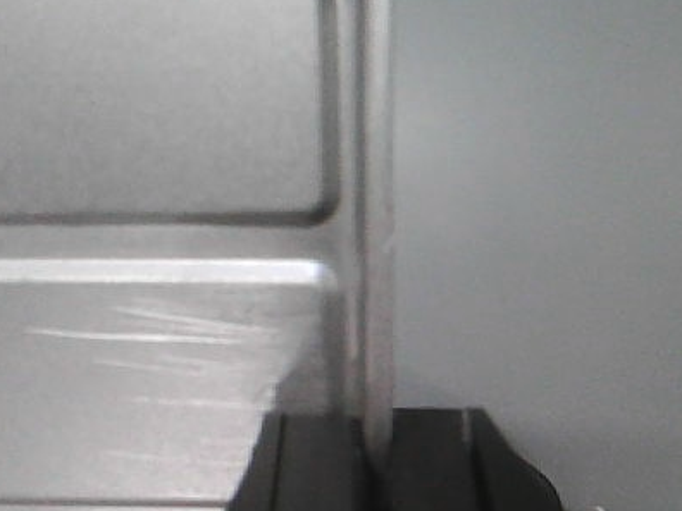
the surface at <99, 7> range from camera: 0.117 m
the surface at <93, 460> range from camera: 0.144 m
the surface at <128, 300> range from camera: 0.134 m
